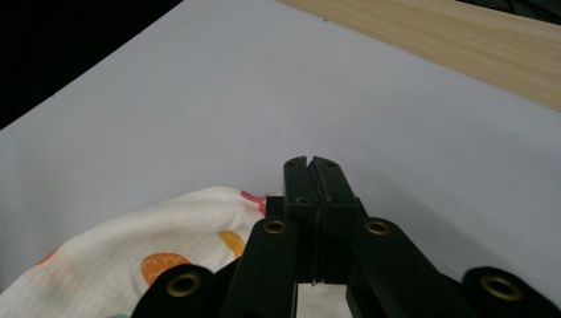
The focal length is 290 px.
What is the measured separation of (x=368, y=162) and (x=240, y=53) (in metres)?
0.17

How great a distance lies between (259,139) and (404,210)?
0.11m

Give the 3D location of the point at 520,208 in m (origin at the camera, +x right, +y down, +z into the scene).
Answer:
(0.121, 0.024, 0.142)

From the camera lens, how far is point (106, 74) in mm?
327

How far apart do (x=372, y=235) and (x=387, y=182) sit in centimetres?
10.8

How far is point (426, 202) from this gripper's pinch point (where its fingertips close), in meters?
0.09

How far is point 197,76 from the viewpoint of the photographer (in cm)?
27.7

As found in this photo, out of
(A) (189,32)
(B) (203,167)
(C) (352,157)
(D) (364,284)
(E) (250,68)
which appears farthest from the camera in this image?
(A) (189,32)

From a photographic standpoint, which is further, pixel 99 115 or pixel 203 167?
pixel 99 115

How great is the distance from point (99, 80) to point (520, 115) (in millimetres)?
387

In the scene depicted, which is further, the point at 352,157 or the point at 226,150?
the point at 226,150

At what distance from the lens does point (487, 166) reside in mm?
157

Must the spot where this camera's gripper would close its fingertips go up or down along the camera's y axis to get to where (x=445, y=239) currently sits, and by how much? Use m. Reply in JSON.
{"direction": "down", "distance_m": 0.032}

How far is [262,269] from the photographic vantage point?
0.06m

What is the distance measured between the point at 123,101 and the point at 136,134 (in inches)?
2.29

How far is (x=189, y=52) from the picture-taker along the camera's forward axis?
11.91 inches

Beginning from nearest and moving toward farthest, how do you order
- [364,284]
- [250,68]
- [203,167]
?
[364,284]
[203,167]
[250,68]

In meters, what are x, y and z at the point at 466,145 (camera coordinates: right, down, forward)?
(0.109, -0.009, 0.167)

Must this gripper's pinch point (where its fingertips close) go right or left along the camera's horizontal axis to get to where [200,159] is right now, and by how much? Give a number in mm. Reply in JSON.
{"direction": "left", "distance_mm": 69}

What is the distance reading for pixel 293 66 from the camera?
0.803 ft

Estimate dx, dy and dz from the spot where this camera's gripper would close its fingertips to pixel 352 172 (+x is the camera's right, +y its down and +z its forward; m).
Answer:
(0.036, 0.000, 0.066)

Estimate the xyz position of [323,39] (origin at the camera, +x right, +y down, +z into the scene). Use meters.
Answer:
(0.039, -0.106, 0.252)

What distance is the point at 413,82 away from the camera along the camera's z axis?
0.20 meters

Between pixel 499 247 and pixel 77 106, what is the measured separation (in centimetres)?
38.2

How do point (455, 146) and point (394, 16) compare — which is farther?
point (394, 16)

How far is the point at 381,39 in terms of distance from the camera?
0.27 m

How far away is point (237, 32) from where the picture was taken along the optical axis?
0.30 meters
